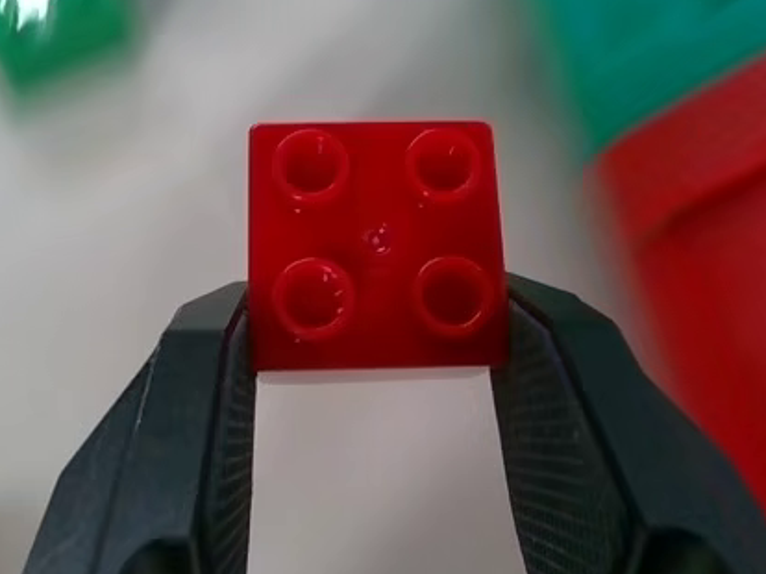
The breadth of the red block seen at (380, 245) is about 3.2 centimeters.
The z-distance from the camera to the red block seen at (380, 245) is 9.2 centimeters.
